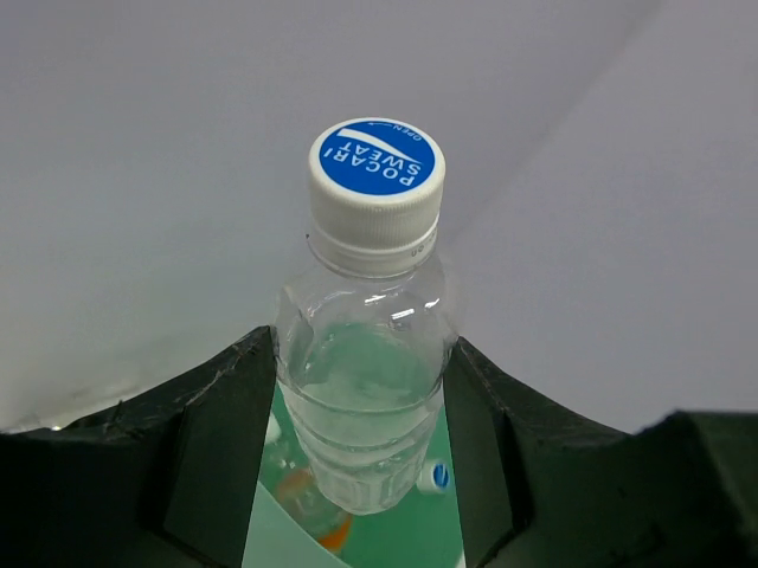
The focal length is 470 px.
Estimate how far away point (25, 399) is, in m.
0.447
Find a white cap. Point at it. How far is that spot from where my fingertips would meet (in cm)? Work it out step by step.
Where the fingertips would meet: pixel (360, 340), depth: about 14.9 cm
White cap: pixel (377, 170), depth: about 9.5 cm
Ahead = object depth - fingertip depth = 9.5 - 14.9 = -5.4 cm
Right of the fingertips: about 0.6 cm
Down from the fingertips: about -4.1 cm
Distance = sqrt(ahead^2 + right^2 + down^2) = sqrt((-5.4)^2 + 0.6^2 + (-4.1)^2) = 6.8 cm
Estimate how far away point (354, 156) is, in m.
0.097
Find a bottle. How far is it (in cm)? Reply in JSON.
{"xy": [372, 420], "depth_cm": 14.3}
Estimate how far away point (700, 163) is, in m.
0.563
